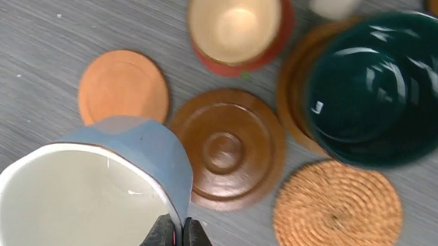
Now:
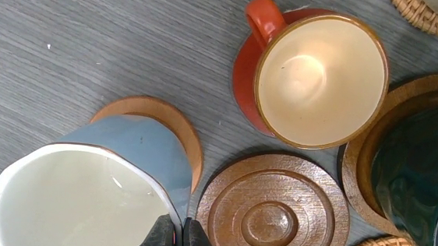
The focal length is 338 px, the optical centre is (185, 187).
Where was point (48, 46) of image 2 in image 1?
[59, 15]
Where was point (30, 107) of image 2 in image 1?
[44, 63]
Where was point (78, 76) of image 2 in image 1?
[79, 37]
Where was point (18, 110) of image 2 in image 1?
[35, 65]
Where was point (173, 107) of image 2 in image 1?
[146, 56]
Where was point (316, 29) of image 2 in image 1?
out of view
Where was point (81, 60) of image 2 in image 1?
[81, 25]
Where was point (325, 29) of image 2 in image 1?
out of view
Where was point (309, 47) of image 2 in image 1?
out of view
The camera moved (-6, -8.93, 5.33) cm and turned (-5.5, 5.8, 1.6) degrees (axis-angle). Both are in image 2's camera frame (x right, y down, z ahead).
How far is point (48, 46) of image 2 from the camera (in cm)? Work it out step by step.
Same point in image 1: (59, 15)
Lens distortion: small
Without the rotation = (59, 15) rotated by (5.5, -5.8, -1.6) degrees = (4, -33)
Parallax in y = -33 − 46 = -79 px
Pixels from centre = -33 − 187 = -220 px
Depth = (focal length × move down − pixels from centre × move ahead) / parallax = (338 × (-8.93) − (-220) × 5.33) / (-79) = (-3018.34 − (-1172.6)) / (-79) = -1845.74 / (-79) = 23.4 cm
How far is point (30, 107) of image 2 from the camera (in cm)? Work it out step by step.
Same point in image 1: (44, 63)
Lens distortion: small
Without the rotation = (44, 63) rotated by (5.5, -5.8, -1.6) degrees = (-10, 22)
Parallax in y = 22 − 107 = -85 px
Pixels from centre = 22 − 187 = -165 px
Depth = (focal length × move down − pixels from centre × move ahead) / parallax = (338 × (-8.93) − (-165) × 5.33) / (-85) = (-3018.34 − (-879.45)) / (-85) = -2138.89 / (-85) = 25.2 cm
